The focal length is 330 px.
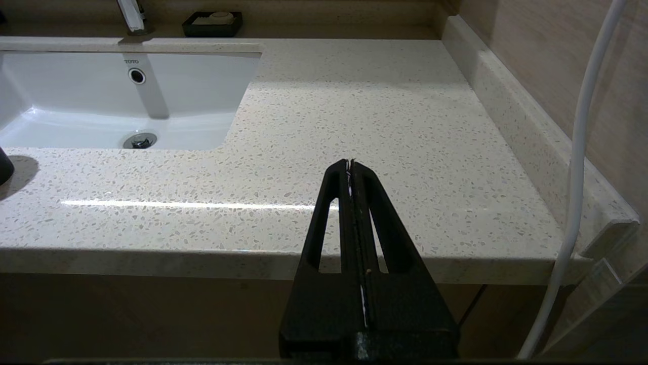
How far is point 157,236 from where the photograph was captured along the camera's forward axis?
245 mm

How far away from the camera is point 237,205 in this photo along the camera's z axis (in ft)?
0.877

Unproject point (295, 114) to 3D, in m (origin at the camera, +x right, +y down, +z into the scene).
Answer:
(-0.034, -0.078, 0.372)

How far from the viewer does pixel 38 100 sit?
605mm

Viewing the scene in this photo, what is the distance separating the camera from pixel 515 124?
0.312 metres

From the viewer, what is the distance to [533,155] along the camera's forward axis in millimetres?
284

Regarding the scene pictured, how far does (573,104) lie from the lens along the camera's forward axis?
10.30 inches

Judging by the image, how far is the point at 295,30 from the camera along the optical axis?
572 mm

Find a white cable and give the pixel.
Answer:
(577, 152)

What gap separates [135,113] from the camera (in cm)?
61.4

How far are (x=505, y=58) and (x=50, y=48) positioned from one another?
70.7 centimetres

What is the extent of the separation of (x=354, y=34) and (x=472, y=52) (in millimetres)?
218

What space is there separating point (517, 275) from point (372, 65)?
0.338m

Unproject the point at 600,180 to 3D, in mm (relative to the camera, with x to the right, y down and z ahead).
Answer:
(198, -2, 232)

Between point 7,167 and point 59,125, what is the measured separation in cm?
38.1

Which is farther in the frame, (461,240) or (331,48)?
(331,48)

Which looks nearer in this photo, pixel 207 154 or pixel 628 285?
pixel 628 285
